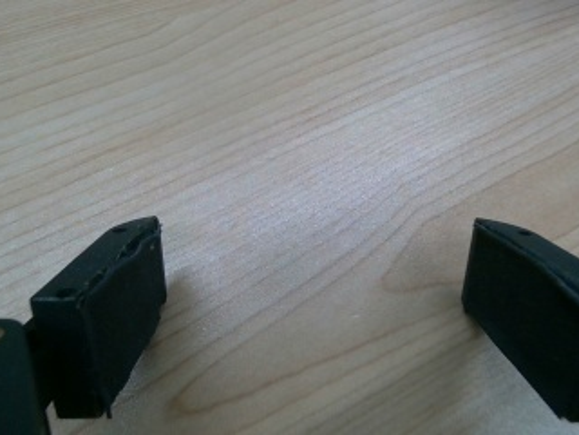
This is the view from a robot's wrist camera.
How much farther the point at (558,120) is than the point at (274,292) from the camera: 0.033 metres.
In camera coordinates, the point at (389,252) has a depth of 0.111 metres.
Of the pair the point at (406,37) and the point at (480,187), the one farther out is the point at (406,37).
The point at (415,71) sits 0.146 metres from the camera.
The straight-line distance between the point at (460,183) and the point at (274,292) is 0.067 metres.
Measured in 3D, the distance from the point at (415,71) to the point at (389,252) is 0.075 metres.
The camera sees the point at (460,183) at a depth of 0.123 metres.
A straight line from the point at (406,37) to the point at (480,187) would be 0.070 metres long.
